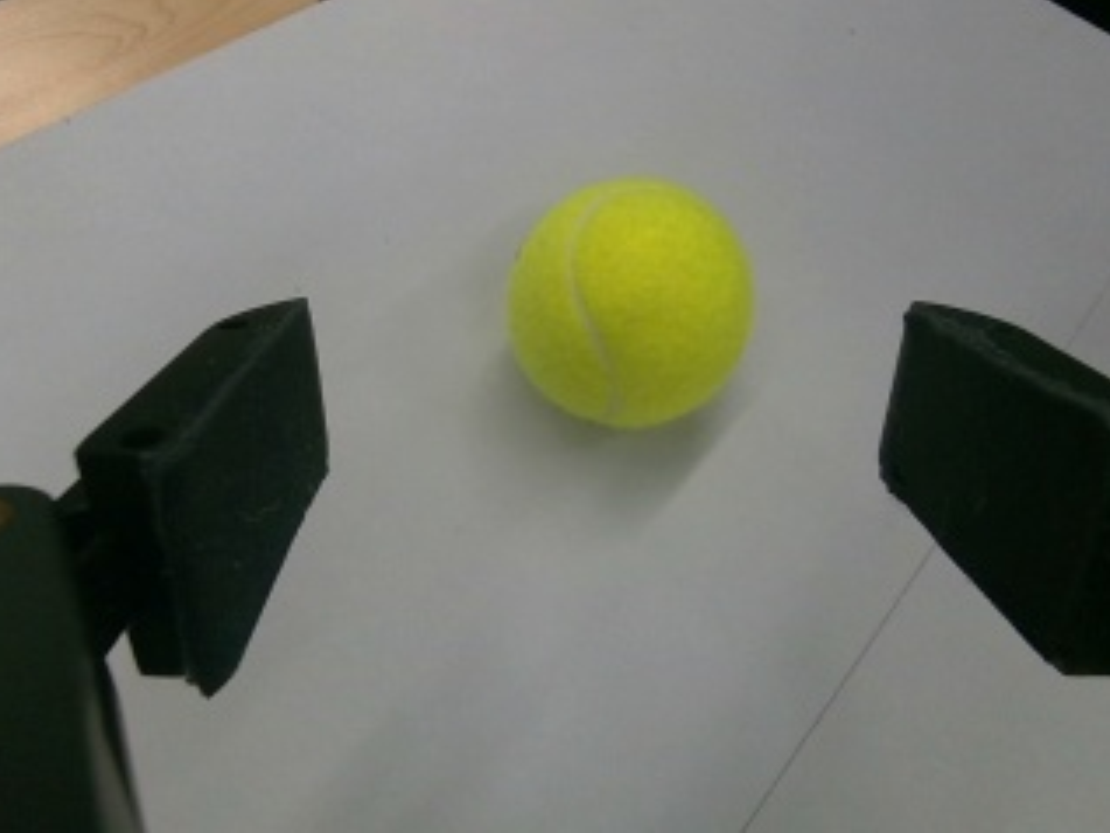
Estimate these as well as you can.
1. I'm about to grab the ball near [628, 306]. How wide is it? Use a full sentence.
A grasp on the ball near [628, 306] requires a jaw opening of about 6.1cm.
